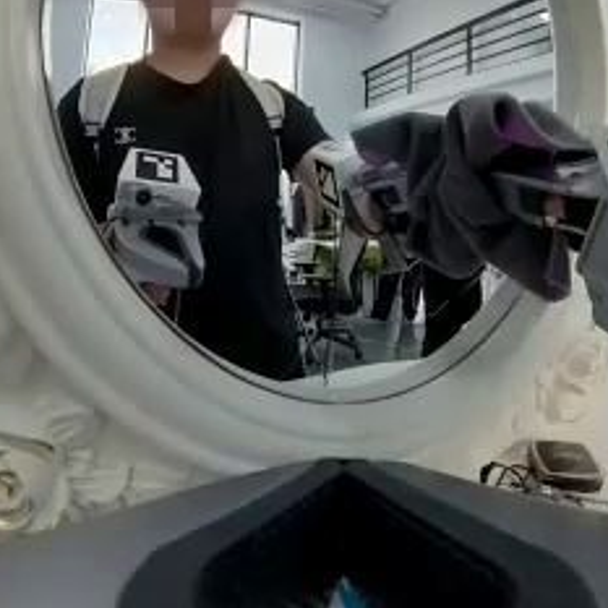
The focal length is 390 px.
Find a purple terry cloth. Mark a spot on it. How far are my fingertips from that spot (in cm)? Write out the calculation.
Where the fingertips would meet: pixel (369, 455), depth ≈ 11.0 cm
Purple terry cloth: pixel (463, 230), depth ≈ 28.2 cm
Ahead = object depth - fingertip depth = 28.2 - 11.0 = 17.2 cm
Right of the fingertips ≈ 8.1 cm
Down from the fingertips ≈ -8.6 cm
Straight-line distance = √(ahead² + right² + down²) = √(17.2² + 8.1² + (-8.6)²) = 20.9 cm
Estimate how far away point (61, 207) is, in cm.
15.3
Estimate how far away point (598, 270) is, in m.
0.190
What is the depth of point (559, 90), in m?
0.371
